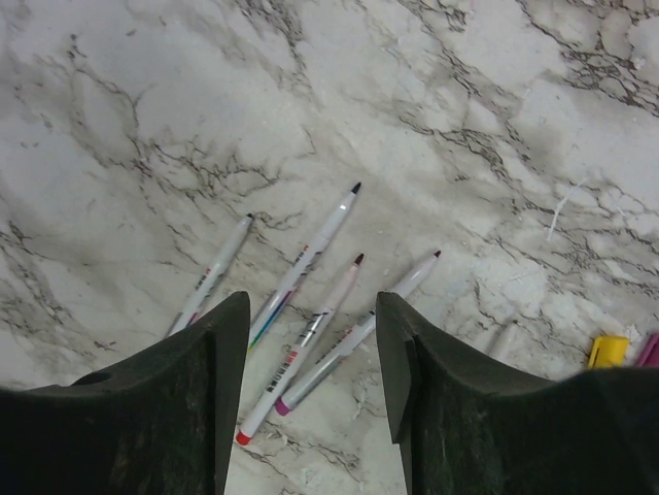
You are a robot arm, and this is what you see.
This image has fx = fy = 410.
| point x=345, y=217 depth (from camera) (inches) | 9.1 |
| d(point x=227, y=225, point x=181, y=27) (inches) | 4.6 |
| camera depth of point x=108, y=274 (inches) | 9.7 |
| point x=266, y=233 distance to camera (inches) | 9.3 |
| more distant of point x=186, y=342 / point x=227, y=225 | point x=227, y=225 |
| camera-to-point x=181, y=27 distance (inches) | 9.1 |
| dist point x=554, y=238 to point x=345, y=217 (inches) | 4.6 |
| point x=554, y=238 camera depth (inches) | 8.8 |
